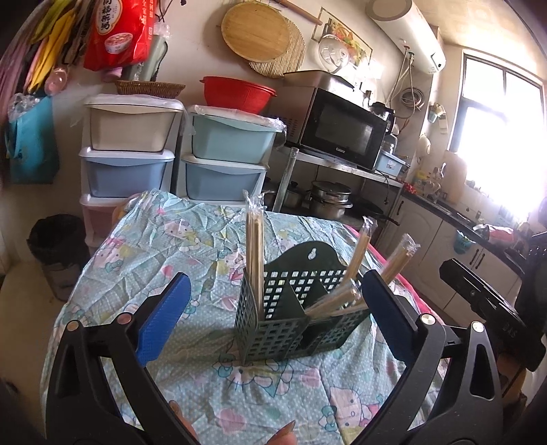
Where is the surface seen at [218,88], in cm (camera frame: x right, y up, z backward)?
(-18.6, 44.8, -61.3)

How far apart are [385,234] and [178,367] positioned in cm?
175.6

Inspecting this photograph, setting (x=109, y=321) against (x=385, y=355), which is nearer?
(x=109, y=321)

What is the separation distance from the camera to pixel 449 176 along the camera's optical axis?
1.451 metres

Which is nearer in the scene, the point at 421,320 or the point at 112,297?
the point at 421,320

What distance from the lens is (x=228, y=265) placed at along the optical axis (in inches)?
16.30

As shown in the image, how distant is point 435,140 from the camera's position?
151.4 cm

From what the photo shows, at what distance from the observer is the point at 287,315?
257mm

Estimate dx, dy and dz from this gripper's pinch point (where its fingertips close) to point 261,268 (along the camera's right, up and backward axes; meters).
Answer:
(-0.013, -0.022, -0.106)

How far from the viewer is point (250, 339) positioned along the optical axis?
0.207 metres

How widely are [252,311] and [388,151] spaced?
1.474m

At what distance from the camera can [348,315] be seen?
242 millimetres

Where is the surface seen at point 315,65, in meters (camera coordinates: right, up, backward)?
(0.249, 0.904, -0.993)

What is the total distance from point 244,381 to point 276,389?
0.142ft

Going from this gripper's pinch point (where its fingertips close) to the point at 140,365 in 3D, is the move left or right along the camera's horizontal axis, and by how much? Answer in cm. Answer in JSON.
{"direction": "left", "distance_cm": 4.1}

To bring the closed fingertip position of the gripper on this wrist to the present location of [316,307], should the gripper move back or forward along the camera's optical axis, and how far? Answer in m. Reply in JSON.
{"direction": "forward", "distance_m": 0.073}

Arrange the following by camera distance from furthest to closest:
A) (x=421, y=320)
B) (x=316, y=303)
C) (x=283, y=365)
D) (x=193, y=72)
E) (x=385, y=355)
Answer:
(x=193, y=72) → (x=385, y=355) → (x=283, y=365) → (x=316, y=303) → (x=421, y=320)

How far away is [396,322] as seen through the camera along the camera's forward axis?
69 millimetres

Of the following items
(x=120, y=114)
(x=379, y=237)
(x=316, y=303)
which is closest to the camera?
(x=316, y=303)

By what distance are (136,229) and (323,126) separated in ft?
2.455

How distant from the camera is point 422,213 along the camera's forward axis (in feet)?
4.340

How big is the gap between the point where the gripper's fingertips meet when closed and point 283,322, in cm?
10.5

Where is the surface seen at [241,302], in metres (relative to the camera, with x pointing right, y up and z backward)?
(-0.039, -0.106, -0.249)

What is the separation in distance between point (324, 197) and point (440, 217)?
3.214 ft

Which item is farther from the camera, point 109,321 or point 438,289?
point 438,289

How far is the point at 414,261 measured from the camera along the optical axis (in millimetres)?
1374

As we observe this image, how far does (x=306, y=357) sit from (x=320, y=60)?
138.3 cm
